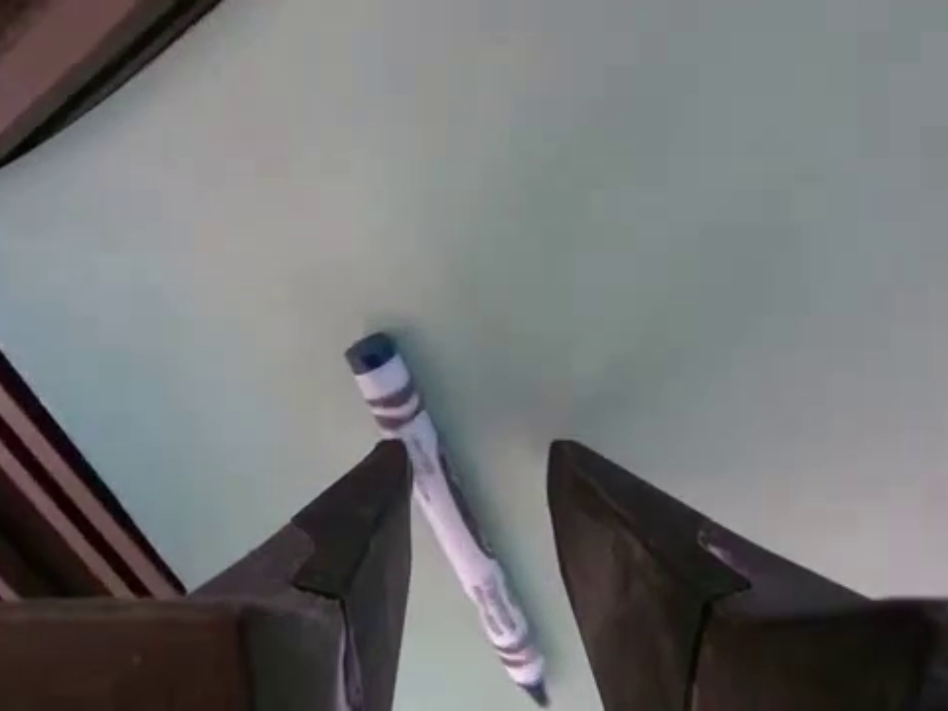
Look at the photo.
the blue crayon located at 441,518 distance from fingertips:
12 millimetres
